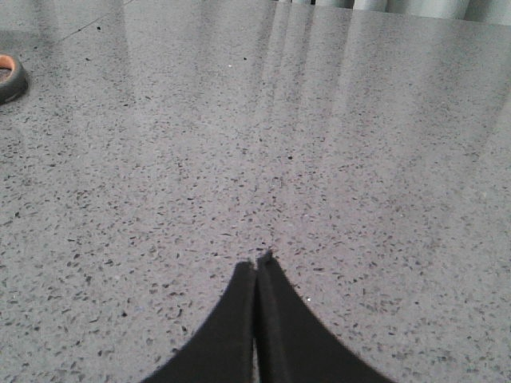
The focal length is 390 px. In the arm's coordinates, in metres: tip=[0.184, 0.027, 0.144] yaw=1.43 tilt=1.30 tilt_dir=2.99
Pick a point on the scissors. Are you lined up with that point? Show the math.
Scissors: pixel (9, 76)
Spot straight below the gripper: (257, 362)
Gap right in the picture ~ -0.178 m
Gap up in the picture ~ 0.208 m
Picture right, in the arm's axes = (cos(yaw), sin(yaw)) = (cos(1.43), sin(1.43)) = (0.140, 0.990)
Picture up, in the arm's axes = (-sin(yaw), cos(yaw)) = (-0.990, 0.140)
Move = gap right * picture right + gap up * picture up = -0.178 * (0.140, 0.990) + 0.208 * (-0.990, 0.140) = (-0.231, -0.147) m
New position = tip + move = (0.184, 0.027) + (-0.231, -0.147) = (-0.047, -0.120) m
Length of the move = sqrt((-0.231)**2 + (-0.147)**2) = 0.274 m
Lined up (within 0.02 m)? 0.274 >= 0.02, so no
